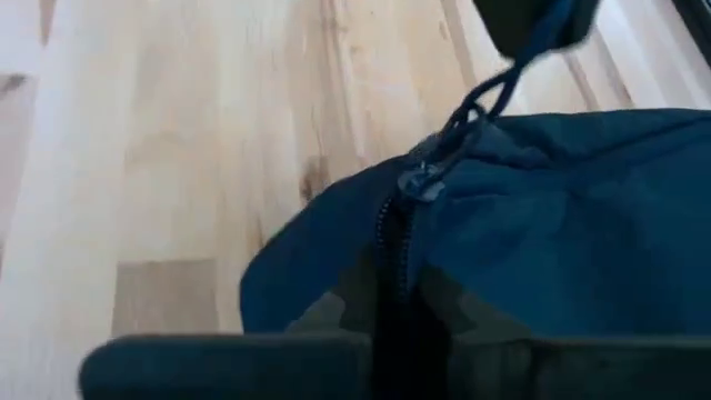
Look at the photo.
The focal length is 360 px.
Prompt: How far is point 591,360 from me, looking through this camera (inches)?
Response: 1.4

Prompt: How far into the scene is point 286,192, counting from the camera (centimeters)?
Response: 20.6

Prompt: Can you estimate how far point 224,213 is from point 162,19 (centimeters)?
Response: 13.5

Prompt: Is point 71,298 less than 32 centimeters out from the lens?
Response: yes

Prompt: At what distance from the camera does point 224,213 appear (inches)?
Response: 7.6

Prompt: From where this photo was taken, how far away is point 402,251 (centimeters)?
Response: 9.0

